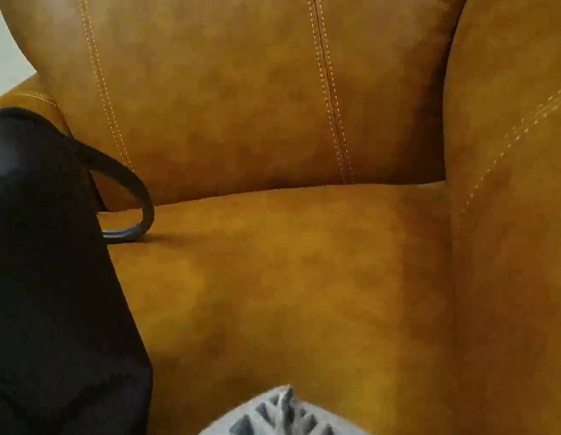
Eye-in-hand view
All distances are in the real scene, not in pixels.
How far would I have to move to get from the spot at 271,140 to the spot at 200,156 in a straight line? Answer in a sentence.
Answer: A straight line from the spot at 271,140 to the spot at 200,156 would be 95 millimeters long.
Looking at this photo, what's the depth of the spot at 389,122? Answer in a sentence.
Answer: Along the camera's viewing axis, the spot at 389,122 is 443 millimeters out.
depth of the spot at 271,140
Answer in a sentence.
Answer: From where the picture was taken, the spot at 271,140 is about 480 millimeters away.
From where this photo was taken, how far away is the spot at 331,54? Answer in a sentence.
Answer: The camera sees the spot at 331,54 at a depth of 432 millimeters.
